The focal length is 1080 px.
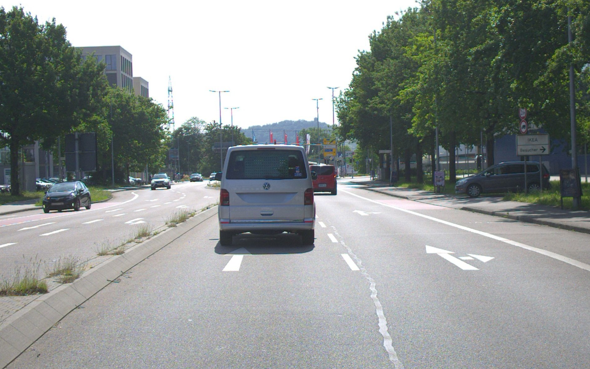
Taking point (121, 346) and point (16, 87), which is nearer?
point (121, 346)

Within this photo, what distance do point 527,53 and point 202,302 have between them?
3004 centimetres

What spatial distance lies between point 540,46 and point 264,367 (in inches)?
1299

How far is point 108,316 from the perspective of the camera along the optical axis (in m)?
10.7

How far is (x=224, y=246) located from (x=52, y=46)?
193 ft

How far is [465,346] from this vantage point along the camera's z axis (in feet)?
29.9

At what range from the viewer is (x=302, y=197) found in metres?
19.6

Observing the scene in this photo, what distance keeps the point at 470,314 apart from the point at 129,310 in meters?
3.52

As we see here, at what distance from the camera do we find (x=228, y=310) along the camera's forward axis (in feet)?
36.9

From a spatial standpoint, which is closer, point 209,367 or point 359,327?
point 209,367

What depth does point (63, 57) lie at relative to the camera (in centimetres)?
7771

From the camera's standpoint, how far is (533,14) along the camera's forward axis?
3917cm

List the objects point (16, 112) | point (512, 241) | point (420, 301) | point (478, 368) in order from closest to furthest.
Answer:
point (478, 368) → point (420, 301) → point (512, 241) → point (16, 112)

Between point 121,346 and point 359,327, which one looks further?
point 359,327

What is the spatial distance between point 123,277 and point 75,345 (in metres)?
5.30

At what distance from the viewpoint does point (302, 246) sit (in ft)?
66.2

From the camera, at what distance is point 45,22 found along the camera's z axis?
250ft

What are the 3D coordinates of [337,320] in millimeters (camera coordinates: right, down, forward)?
(415, 1319, 10526)

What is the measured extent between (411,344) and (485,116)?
62.0m

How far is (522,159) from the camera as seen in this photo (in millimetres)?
51440

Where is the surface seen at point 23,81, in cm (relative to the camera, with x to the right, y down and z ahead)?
(-1881, -711, 7442)

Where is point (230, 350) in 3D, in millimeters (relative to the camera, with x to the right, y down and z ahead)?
(-530, 1367, 8915)

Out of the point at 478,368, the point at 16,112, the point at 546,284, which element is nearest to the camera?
the point at 478,368
